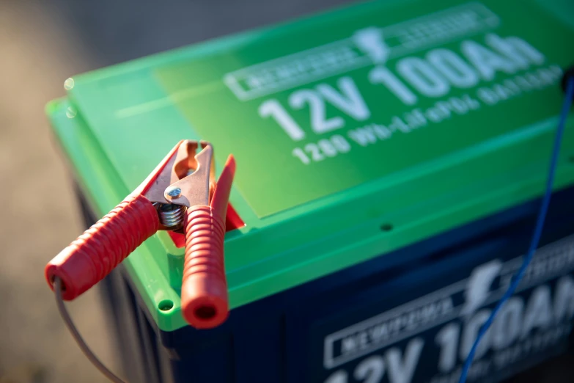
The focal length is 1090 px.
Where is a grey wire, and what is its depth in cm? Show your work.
Pixel: (79, 337)
Opposite edges: (53, 280), (113, 382)
Size in pixels = sqrt((113 - 53)**2 + (382 - 280)**2) = 118 px
Actual size ~ 5.1 cm
Distance = focal length * actual size / size in pixels = 1090 * 5.1 / 118 = 47.1 cm
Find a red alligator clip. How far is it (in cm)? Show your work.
Pixel: (156, 212)
Opposite edges: (52, 288), (229, 191)
Size in pixels = sqrt((229 - 52)**2 + (288 - 191)**2) = 202 px
Actual size ~ 8.9 cm
Distance = focal length * actual size / size in pixels = 1090 * 8.9 / 202 = 48.0 cm
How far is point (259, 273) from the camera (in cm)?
54.6
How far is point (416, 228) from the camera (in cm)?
56.8
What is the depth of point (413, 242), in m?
0.575
